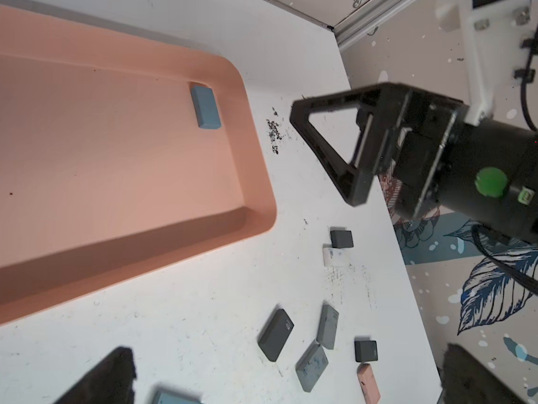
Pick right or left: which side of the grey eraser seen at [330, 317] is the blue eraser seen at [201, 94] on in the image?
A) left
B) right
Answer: A
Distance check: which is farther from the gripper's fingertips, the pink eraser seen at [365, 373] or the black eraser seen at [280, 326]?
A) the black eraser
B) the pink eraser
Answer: B
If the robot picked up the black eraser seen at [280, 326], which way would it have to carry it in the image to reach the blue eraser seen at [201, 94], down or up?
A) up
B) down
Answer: A
